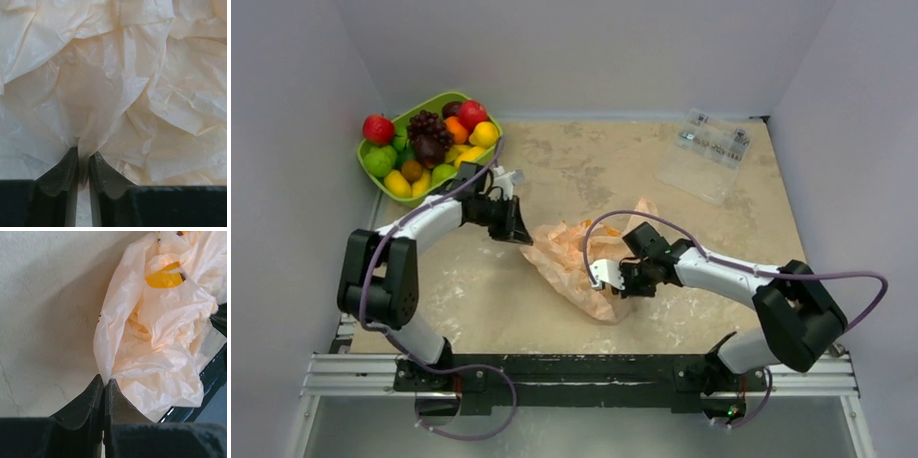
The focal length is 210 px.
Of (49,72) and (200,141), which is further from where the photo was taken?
(200,141)

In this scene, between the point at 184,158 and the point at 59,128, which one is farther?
the point at 184,158

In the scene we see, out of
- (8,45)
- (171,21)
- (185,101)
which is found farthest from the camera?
(185,101)

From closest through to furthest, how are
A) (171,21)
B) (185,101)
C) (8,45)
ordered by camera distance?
1. (8,45)
2. (171,21)
3. (185,101)

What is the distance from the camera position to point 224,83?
0.505 ft

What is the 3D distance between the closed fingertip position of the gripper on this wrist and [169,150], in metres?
0.066

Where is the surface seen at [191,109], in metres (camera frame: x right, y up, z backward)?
(0.054, 0.003, -0.152)

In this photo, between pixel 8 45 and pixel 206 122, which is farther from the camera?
pixel 206 122

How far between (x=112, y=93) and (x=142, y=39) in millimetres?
35

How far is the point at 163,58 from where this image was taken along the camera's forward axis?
13.6cm

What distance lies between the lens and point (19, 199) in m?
0.031

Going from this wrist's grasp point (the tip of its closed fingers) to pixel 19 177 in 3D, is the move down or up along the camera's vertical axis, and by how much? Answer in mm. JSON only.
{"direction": "down", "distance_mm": 21}

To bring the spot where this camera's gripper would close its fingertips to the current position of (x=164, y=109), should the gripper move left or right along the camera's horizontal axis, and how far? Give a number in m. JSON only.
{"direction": "right", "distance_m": 0.057}

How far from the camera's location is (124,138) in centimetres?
15.4

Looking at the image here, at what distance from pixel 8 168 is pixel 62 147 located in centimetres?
4.6

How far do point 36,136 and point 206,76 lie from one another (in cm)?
12.6

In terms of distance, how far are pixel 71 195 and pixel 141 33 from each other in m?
0.093

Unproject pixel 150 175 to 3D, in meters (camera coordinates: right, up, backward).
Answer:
(0.028, -0.048, -0.164)

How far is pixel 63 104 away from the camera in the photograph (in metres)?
0.133

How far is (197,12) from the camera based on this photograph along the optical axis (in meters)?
0.136

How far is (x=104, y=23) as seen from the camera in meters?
0.117

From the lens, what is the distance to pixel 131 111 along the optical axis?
14.7cm

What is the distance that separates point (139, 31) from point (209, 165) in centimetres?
11.5

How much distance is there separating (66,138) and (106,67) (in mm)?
54

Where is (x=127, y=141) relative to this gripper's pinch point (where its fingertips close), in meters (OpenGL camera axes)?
(0.032, 0.007, -0.009)

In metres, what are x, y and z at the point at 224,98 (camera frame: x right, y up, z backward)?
(0.077, 0.011, -0.155)

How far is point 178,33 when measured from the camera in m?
0.139
